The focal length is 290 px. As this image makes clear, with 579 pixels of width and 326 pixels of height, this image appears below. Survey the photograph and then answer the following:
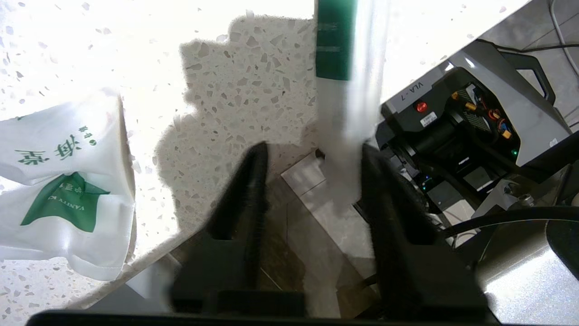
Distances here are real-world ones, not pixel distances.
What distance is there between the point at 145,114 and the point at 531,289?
9.54 inches

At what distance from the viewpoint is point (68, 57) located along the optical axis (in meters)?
0.12

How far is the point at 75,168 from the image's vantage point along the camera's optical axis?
11.1cm

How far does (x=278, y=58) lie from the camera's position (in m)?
0.12

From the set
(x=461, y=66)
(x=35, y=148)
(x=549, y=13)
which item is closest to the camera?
(x=35, y=148)

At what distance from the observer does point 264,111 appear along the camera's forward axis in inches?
5.22

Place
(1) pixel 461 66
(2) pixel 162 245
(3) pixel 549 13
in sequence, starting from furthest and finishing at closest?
1. (3) pixel 549 13
2. (1) pixel 461 66
3. (2) pixel 162 245

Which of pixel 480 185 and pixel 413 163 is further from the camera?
pixel 413 163

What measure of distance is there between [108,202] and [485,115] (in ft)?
3.19

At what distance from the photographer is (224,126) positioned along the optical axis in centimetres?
13.5

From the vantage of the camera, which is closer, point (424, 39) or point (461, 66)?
point (424, 39)

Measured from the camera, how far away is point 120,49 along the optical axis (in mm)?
122

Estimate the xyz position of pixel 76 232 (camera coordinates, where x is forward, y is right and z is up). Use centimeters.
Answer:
(13.0, -9.5, -2.8)

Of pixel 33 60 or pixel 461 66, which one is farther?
pixel 461 66

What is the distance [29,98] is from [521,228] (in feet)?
0.95

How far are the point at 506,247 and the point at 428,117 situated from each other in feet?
2.19

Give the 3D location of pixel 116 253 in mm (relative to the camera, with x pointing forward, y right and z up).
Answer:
(141, -83, -41)

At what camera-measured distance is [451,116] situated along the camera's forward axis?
2.729 feet

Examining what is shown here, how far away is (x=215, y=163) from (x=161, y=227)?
0.05m

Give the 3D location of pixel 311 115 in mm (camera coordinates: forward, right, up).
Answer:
(134, 10, 24)

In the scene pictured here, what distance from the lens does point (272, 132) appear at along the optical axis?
13.6 centimetres

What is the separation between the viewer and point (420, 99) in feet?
2.52

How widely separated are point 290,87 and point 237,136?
1.30 inches
